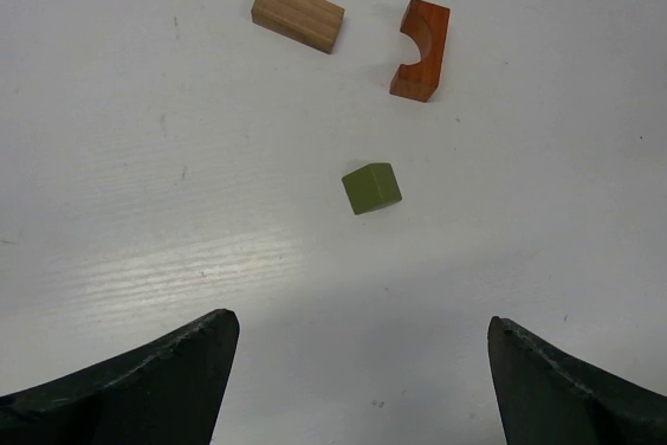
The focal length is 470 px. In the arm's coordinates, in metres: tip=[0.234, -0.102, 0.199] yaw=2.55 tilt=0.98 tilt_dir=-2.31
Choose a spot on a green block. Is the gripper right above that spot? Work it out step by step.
Green block: pixel (371, 186)
Where the gripper would land: (315, 317)
Gap right in the image ≈ 0.037 m
Gap up in the image ≈ 0.092 m
Image right, in the arm's axes = (cos(yaw), sin(yaw)) = (cos(2.55), sin(2.55)) = (-0.830, 0.558)
Image up, in the arm's axes = (-sin(yaw), cos(yaw)) = (-0.558, -0.830)
Move = gap right * image right + gap up * image up = 0.037 * (-0.830, 0.558) + 0.092 * (-0.558, -0.830) = (-0.082, -0.056) m
Target = tip + move = (0.234, -0.102) + (-0.082, -0.056) = (0.152, -0.158) m
Distance to move = sqrt((-0.082)^2 + (-0.056)^2) = 0.099 m
Lined up (within 0.02 m)? 0.099 >= 0.02, so no
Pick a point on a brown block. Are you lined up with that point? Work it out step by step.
Brown block: pixel (285, 8)
Where the gripper would land: (315, 317)
Gap right in the image ≈ -0.026 m
Gap up in the image ≈ 0.214 m
Image right, in the arm's axes = (cos(yaw), sin(yaw)) = (cos(2.55), sin(2.55)) = (-0.830, 0.558)
Image up, in the arm's axes = (-sin(yaw), cos(yaw)) = (-0.558, -0.830)
Move = gap right * image right + gap up * image up = -0.026 * (-0.830, 0.558) + 0.214 * (-0.558, -0.830) = (-0.098, -0.192) m
Target = tip + move = (0.234, -0.102) + (-0.098, -0.192) = (0.136, -0.294) m
Distance to move = sqrt((-0.098)^2 + (-0.192)^2) = 0.216 m
Lined up (within 0.02 m)? 0.216 >= 0.02, so no
